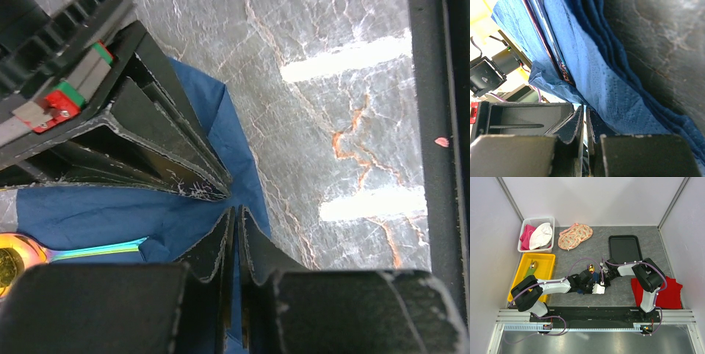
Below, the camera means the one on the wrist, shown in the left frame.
How far would the fingers have to move in a straight line to touch the spoon @ (18, 259)? In millimetres, please.
Answer:
around 139 mm
tcp to the paper napkin @ (110, 214) along the approach axis, how far
In millimetres, please.
Answer:
around 14 mm
Follow the gripper's pointing line: does it get within 47 mm of the paper napkin @ (110, 214)?
Answer:
no
